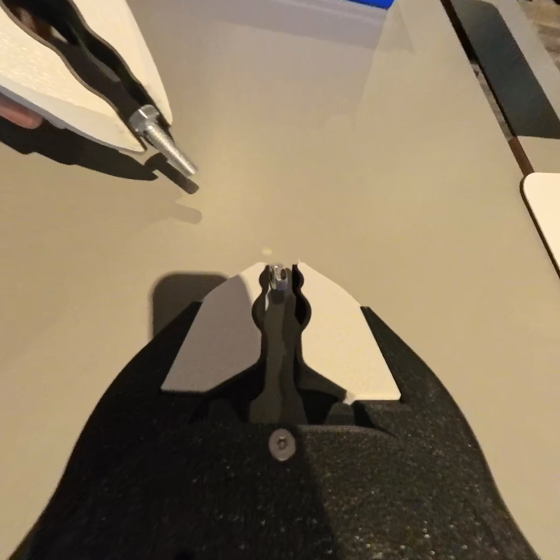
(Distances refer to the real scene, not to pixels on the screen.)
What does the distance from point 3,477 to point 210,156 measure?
207mm

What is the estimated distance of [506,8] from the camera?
14.26 inches

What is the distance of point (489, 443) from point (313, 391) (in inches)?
6.97

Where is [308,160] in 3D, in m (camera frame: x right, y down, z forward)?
(0.024, -0.099, 0.195)

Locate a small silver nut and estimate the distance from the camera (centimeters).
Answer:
[277, 280], 14.3 centimeters

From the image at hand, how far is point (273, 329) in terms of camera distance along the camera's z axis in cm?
15.0

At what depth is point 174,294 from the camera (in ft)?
0.470

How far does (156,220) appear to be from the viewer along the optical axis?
154 millimetres

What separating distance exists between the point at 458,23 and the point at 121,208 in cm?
49.0

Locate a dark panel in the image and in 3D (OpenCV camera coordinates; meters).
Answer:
(515, 60), at (0.322, -0.300, 0.322)

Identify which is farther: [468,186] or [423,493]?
[468,186]

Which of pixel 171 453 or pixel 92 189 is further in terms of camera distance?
pixel 92 189

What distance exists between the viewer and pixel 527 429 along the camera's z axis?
0.556ft

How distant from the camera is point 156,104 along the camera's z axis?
0.124m

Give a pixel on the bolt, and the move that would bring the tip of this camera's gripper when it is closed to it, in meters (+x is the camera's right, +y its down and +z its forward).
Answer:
[169, 151], offset (-0.060, -0.060, -0.013)

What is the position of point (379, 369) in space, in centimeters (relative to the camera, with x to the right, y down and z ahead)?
(2.9, 2.6, 6.8)

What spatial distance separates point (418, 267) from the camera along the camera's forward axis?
189 mm

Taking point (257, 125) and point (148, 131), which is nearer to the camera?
point (148, 131)

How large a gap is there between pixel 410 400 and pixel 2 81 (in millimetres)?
183

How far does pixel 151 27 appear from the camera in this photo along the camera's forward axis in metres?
0.198
